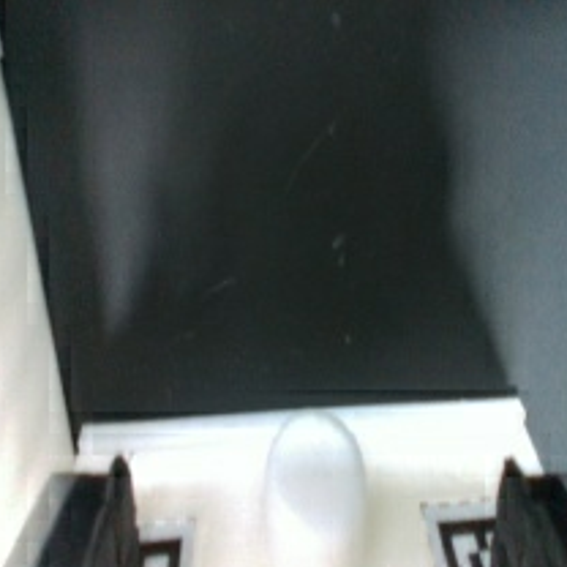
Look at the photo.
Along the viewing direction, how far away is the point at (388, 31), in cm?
8.4
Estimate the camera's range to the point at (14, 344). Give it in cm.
8.9
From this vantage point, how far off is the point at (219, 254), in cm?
9.7
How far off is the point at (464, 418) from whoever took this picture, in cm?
10.2
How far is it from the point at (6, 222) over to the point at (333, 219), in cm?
6.6
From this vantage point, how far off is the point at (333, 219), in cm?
9.5
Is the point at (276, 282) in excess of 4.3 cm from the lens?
yes
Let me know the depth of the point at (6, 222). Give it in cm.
8.6
